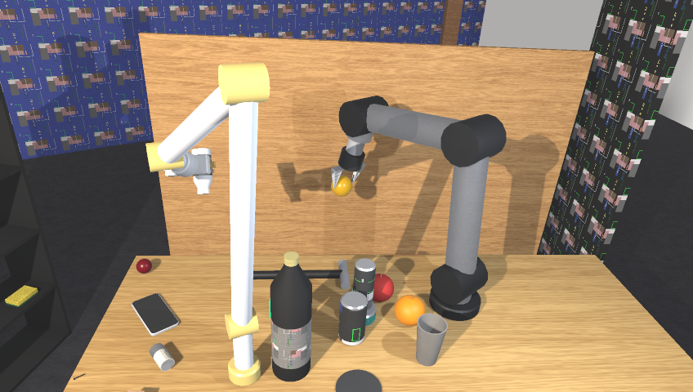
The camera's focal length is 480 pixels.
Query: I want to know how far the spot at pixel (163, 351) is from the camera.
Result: 108.4 cm
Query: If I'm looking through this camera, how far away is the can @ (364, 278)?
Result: 118.1 cm
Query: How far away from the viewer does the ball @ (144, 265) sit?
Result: 135.6 cm
